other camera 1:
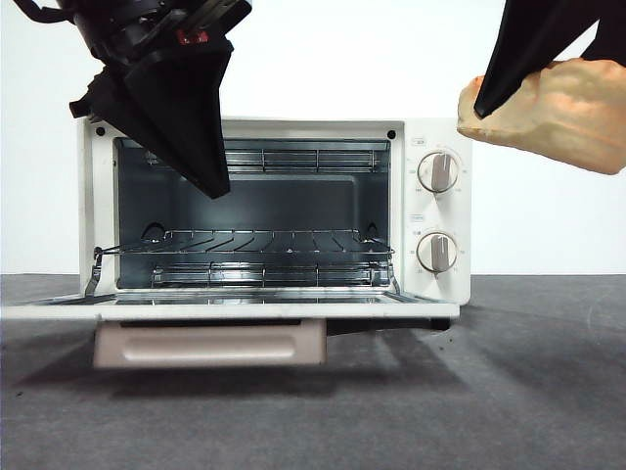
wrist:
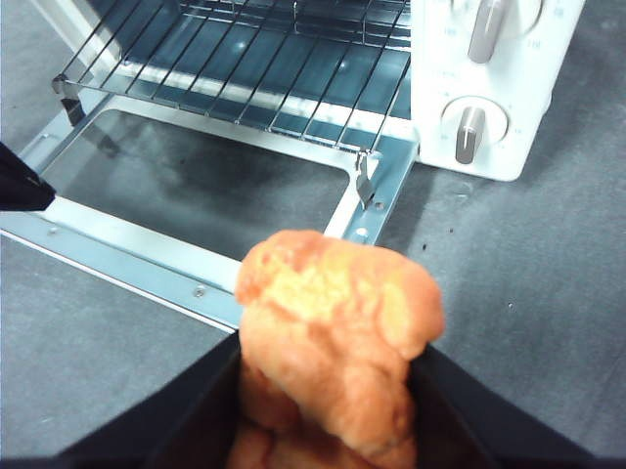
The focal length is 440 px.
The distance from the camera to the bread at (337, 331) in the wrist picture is 3.8 inches.
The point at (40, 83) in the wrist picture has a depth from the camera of 18.3 inches.
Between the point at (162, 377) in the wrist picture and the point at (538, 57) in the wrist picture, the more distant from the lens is the point at (162, 377) in the wrist picture.
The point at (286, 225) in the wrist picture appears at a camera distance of 13.2 inches.
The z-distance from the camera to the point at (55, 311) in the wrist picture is 13.3 inches.
